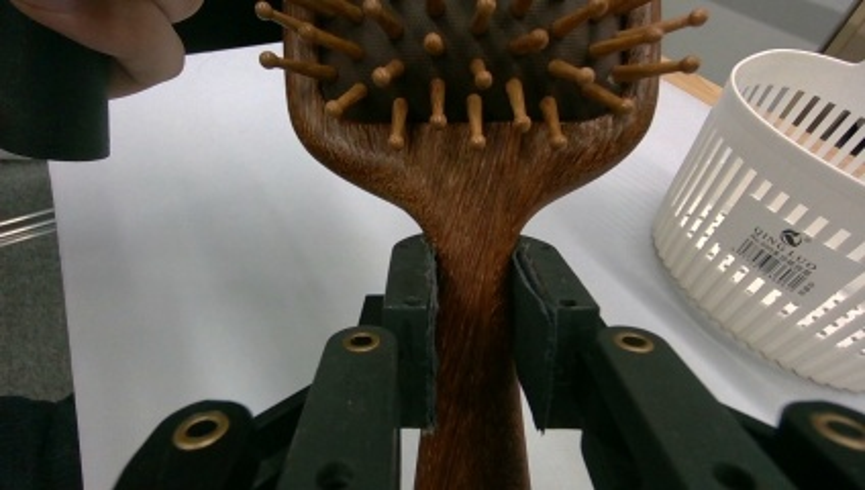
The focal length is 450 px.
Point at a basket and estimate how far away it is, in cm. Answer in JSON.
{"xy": [757, 227], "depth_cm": 19.7}
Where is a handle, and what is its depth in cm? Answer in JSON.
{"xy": [52, 70], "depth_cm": 11.7}
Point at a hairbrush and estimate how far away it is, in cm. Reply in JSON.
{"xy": [470, 105], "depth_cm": 7.7}
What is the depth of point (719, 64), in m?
1.311
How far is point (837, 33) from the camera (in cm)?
108.4
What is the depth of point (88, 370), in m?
0.191
